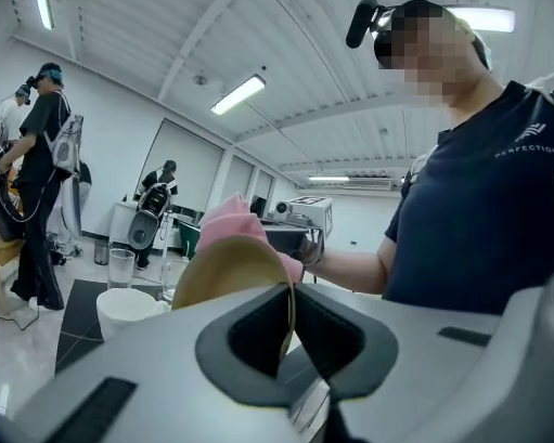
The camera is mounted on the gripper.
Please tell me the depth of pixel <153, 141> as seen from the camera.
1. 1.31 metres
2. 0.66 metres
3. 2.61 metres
3

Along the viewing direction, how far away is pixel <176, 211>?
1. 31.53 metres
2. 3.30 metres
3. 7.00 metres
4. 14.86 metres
2

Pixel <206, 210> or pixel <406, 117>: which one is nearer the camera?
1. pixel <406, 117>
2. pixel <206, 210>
1

